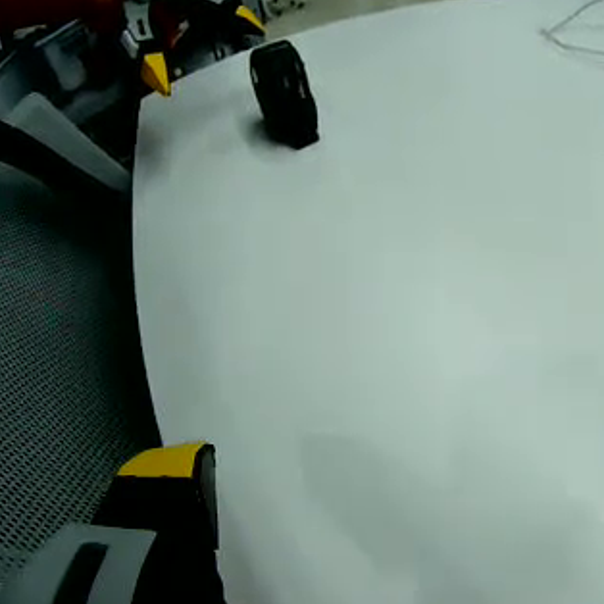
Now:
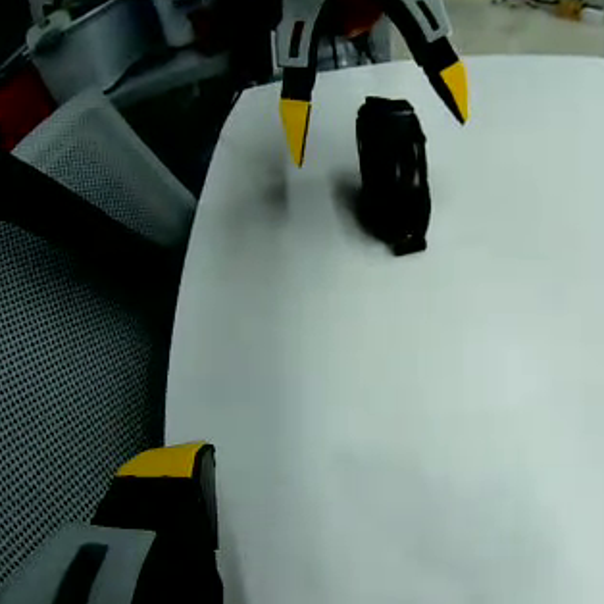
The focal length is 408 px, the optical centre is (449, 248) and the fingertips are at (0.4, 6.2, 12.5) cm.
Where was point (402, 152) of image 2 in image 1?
[287, 70]
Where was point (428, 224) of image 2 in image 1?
[317, 121]
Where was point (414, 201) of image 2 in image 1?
[303, 106]
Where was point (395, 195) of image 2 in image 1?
[288, 109]
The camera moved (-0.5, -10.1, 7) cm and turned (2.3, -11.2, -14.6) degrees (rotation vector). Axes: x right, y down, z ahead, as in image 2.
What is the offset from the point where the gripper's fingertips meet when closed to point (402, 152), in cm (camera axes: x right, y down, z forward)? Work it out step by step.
Same point in image 1: (287, 70)
Lens distortion: too large to triangulate
Depth: about 27.5 cm
Right of the camera = (x - centre x) * depth / focal length = (402 - 449) * 27.5 / 408 = -3.2 cm
Down from the camera = (y - centre y) * depth / focal length = (152 - 248) * 27.5 / 408 = -6.5 cm
Offset = (right, down, depth) - fingertips = (-3.2, -6.5, 27.5) - (0.4, 6.2, 12.5) = (-3.6, -12.7, 15.0) cm
Would the fingertips close on that exact spot? no
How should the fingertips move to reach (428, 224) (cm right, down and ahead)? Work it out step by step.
Same point in image 1: (317, 121)
Lens distortion: too large to triangulate
Depth: about 29.0 cm
Right of the camera = (x - centre x) * depth / focal length = (428 - 449) * 29.0 / 408 = -1.5 cm
Down from the camera = (y - centre y) * depth / focal length = (224 - 248) * 29.0 / 408 = -1.7 cm
Offset = (right, down, depth) - fingertips = (-1.5, -1.7, 29.0) - (0.4, 6.2, 12.5) = (-1.9, -7.9, 16.5) cm
Would the fingertips close on that exact spot? no
